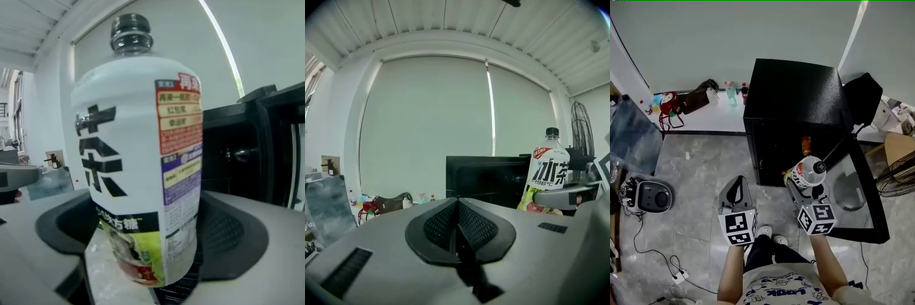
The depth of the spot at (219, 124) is 20 centimetres.
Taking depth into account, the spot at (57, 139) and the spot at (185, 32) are 187 centimetres apart.
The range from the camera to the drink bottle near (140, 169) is 5 centimetres.
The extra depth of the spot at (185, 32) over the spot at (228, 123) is 50 centimetres.
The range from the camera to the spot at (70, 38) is 106 centimetres.
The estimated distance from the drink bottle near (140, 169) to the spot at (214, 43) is 114 centimetres.
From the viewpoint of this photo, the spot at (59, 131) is 128 centimetres away.
